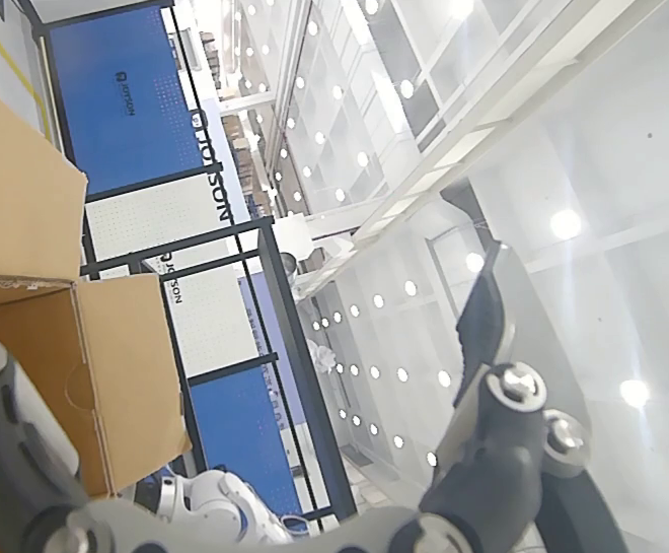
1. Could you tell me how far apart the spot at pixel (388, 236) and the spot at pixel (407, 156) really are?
Straight line: 1.32 m.
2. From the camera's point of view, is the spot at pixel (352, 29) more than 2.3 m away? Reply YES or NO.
YES
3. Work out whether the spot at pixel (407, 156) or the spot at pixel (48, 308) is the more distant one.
Looks like the spot at pixel (407, 156).
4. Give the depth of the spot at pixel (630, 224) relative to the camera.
It's roughly 4.89 m from the lens.
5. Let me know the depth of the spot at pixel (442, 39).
I'd estimate 5.28 m.
